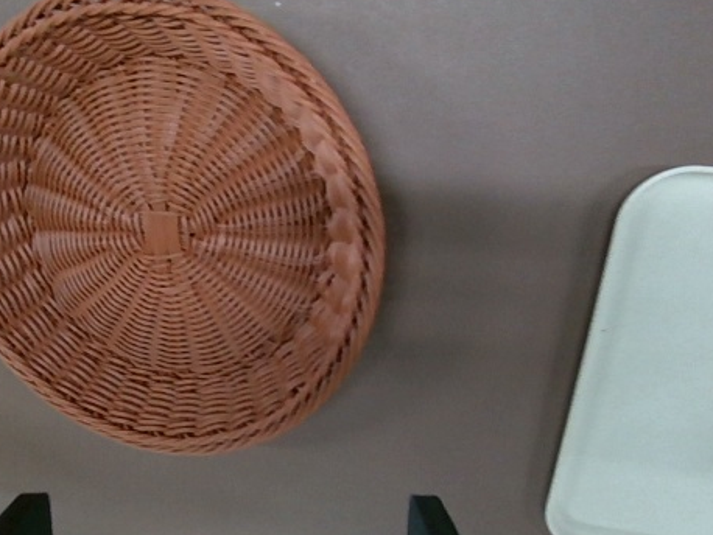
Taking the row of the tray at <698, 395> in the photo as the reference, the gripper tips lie below it.
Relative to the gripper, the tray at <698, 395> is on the right.
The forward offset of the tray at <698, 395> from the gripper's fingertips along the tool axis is 203mm.
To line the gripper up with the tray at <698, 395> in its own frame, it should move 272mm to the right and 36mm down.
